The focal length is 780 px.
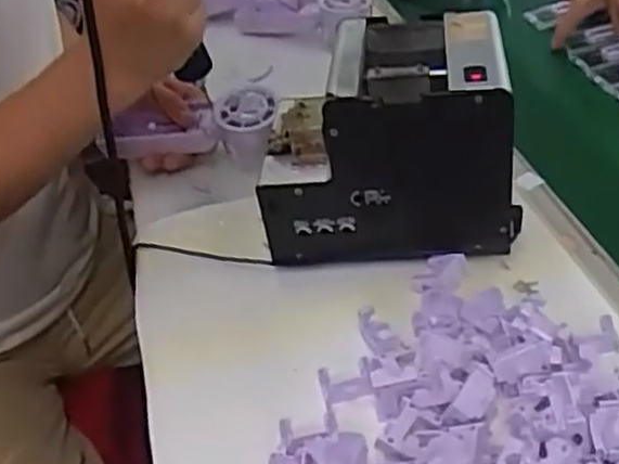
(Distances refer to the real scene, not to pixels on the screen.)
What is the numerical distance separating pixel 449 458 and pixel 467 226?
0.197m

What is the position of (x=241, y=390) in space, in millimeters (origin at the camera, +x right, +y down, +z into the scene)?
(-45, 106, 527)

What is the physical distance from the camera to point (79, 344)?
873mm

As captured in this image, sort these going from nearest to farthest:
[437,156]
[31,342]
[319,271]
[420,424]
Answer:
[420,424] < [437,156] < [319,271] < [31,342]

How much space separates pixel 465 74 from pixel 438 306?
15.9 cm

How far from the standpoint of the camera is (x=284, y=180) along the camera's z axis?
1.862 feet

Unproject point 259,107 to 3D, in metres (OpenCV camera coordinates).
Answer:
(-0.042, -0.108, 0.694)

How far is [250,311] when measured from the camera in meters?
0.594

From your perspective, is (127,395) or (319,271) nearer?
(319,271)

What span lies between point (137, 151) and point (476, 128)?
0.352 meters

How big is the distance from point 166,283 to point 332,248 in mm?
140

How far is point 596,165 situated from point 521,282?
323mm

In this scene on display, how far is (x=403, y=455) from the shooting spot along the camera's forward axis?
44.0 centimetres

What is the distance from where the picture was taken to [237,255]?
624 millimetres

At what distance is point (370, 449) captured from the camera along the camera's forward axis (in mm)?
454

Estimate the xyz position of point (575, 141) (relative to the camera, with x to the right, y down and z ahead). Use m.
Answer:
(0.298, -0.103, 0.851)

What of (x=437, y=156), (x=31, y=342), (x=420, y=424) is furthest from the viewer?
(x=31, y=342)

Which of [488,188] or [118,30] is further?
[118,30]

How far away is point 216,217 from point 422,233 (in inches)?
7.69

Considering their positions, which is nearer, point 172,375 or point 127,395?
point 172,375

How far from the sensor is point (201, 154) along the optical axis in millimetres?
727

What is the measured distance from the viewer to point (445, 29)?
580 mm

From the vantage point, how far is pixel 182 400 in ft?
1.749
